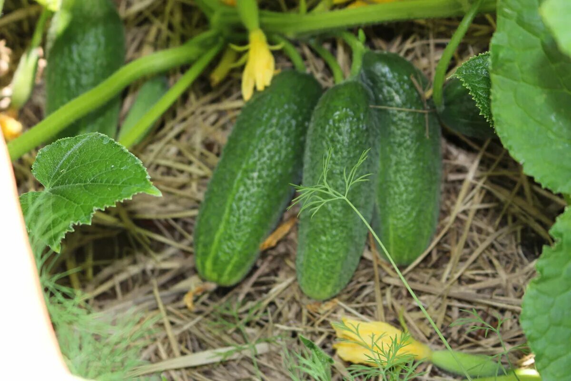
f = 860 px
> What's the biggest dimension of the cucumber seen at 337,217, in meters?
0.12 m.
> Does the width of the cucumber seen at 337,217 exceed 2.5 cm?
Yes.
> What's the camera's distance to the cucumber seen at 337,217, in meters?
0.47 m.
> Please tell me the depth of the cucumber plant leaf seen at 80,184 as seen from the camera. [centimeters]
38 cm.
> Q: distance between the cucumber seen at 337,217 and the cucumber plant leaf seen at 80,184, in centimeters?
15 cm.
